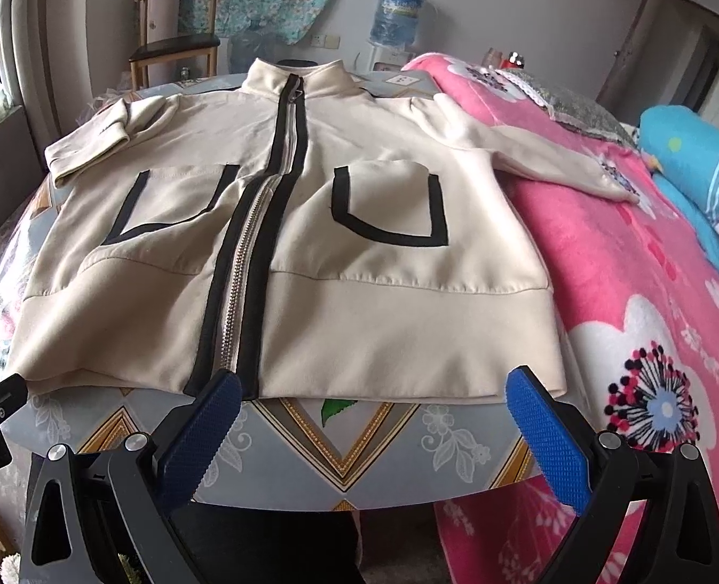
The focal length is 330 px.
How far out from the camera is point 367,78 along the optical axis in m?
0.589

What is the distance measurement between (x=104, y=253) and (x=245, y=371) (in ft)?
0.415

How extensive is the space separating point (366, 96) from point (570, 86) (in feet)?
8.091

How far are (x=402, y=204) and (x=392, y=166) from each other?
59 mm

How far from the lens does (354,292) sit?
22.8 centimetres

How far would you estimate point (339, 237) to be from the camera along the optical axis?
246mm

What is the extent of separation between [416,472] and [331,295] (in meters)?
0.127

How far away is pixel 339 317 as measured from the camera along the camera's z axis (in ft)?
0.703

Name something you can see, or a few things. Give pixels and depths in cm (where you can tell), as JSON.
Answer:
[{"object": "water dispenser", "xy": [397, 21]}, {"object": "cream zip-up jacket", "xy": [366, 251], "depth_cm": 25.1}, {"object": "blue pillow", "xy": [703, 172]}, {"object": "zipper", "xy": [234, 306], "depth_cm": 19.3}, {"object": "pink floral blanket", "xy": [660, 332]}]

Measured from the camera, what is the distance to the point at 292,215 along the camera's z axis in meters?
0.239

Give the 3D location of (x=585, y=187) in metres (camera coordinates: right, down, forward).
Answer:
(0.331, -0.152, 0.380)

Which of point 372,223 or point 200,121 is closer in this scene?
point 372,223

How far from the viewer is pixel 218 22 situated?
4.167 feet

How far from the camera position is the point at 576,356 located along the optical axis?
0.262 meters

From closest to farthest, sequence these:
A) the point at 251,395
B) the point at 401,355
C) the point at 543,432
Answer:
the point at 543,432
the point at 251,395
the point at 401,355

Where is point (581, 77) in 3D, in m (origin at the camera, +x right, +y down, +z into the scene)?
(1.714, -1.672, 1.705)

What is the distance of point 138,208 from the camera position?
240mm

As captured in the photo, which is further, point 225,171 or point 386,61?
point 386,61
